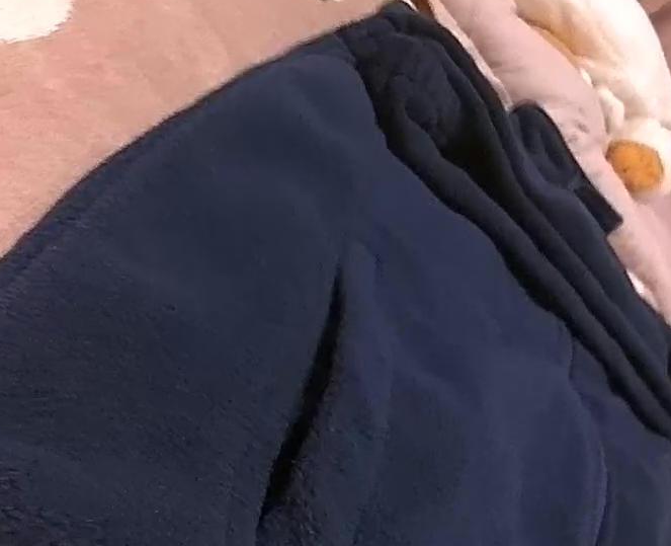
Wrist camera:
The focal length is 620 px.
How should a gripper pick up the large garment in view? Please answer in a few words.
Pinch a raised fold and lift gently
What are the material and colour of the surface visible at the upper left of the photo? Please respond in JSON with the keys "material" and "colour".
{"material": "soft fabric", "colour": "pink"}
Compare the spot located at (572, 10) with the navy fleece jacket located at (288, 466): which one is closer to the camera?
The navy fleece jacket.
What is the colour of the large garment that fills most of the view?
Navy blue
